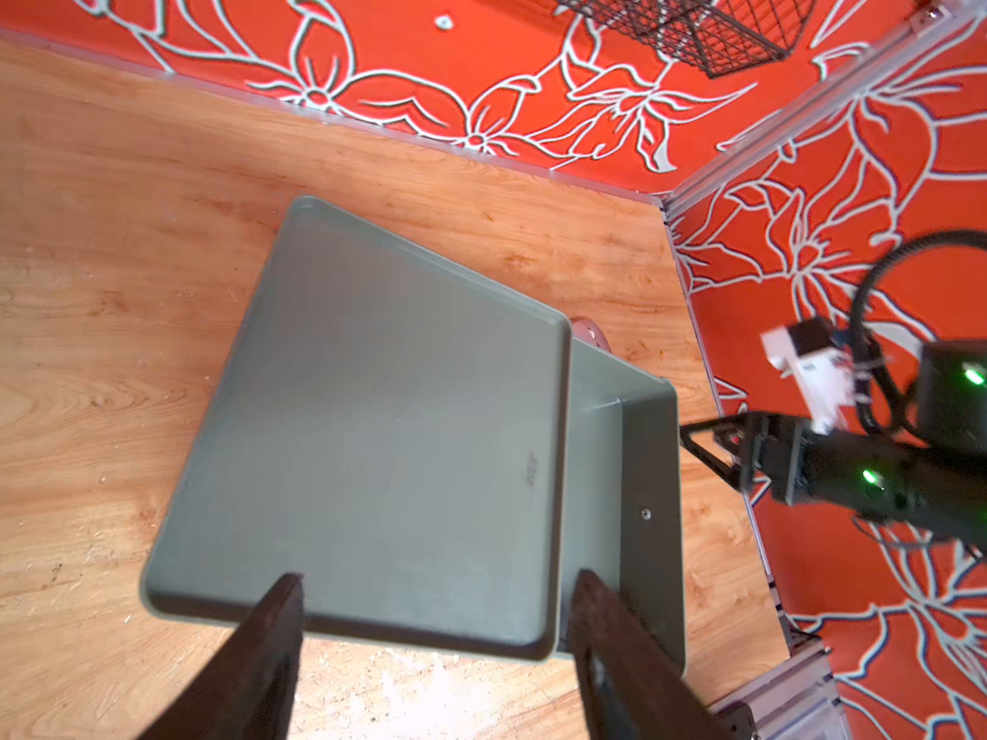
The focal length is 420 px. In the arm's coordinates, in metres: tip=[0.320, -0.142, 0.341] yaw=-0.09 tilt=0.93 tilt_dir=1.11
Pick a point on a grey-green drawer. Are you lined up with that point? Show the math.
Grey-green drawer: pixel (626, 460)
Spot straight below the gripper: (327, 562)
Gap right in the image ≈ 0.266 m
Gap up in the image ≈ 0.066 m
Image right, in the arm's axes = (cos(yaw), sin(yaw)) = (cos(-0.09), sin(-0.09)) = (0.996, -0.090)
Image up, in the arm's axes = (-sin(yaw), cos(yaw)) = (0.090, 0.996)
Move = gap right × image right + gap up × image up = 0.266 × (0.996, -0.090) + 0.066 × (0.090, 0.996) = (0.271, 0.042) m
New position = tip + move = (0.320, -0.142) + (0.271, 0.042) = (0.591, -0.100) m
Length of the move = √(0.271² + 0.042²) = 0.274 m
Lined up (within 0.02 m)? 0.274 ≥ 0.02, so no
